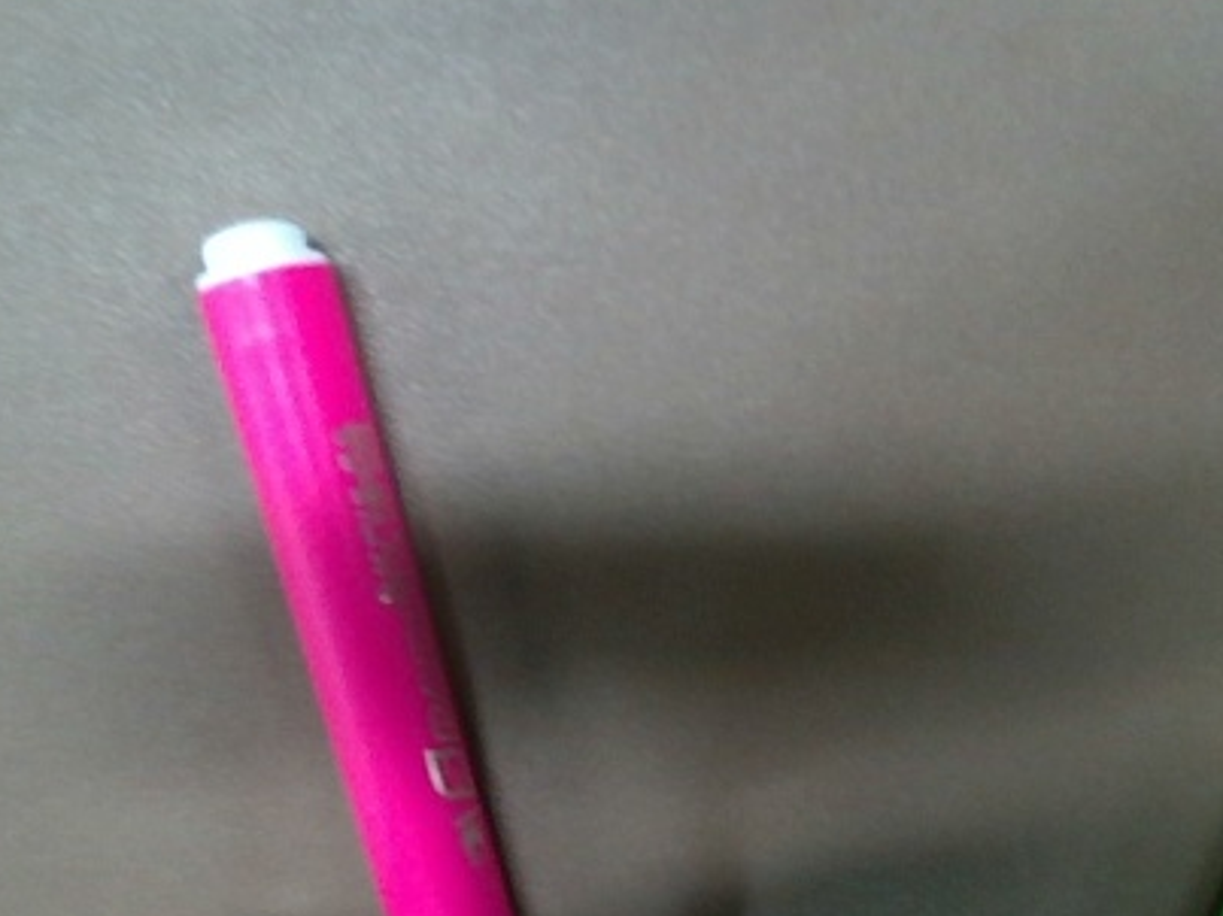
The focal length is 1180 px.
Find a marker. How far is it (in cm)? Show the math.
Pixel: (268, 286)
Edge pixels: (337, 761), (459, 725)
Apparent size = √((459 - 337)² + (761 - 725)²) = 127 px
True size ≈ 1.5 cm
Distance = focal length × true size / apparent size = 1180 × 1.5 / 127 = 13.9 cm
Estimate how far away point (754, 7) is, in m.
0.137
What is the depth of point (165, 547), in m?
0.145
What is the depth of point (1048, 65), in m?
0.138
